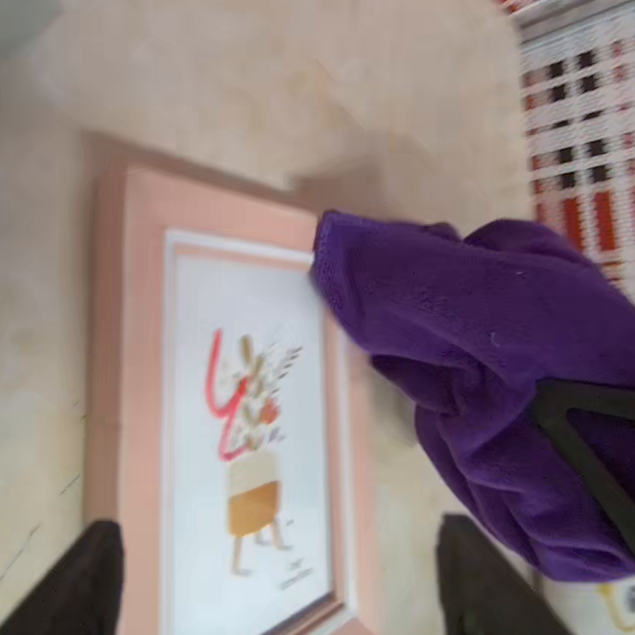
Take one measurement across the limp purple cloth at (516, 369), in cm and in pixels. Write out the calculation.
Actual size: about 11.9 cm
Edge pixels: (418, 435), (625, 297)
Apparent size = sqrt((625 - 418)^2 + (435 - 297)^2) = 249 px
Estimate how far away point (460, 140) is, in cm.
47.5
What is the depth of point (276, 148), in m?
0.265
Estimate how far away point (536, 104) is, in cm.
66.5
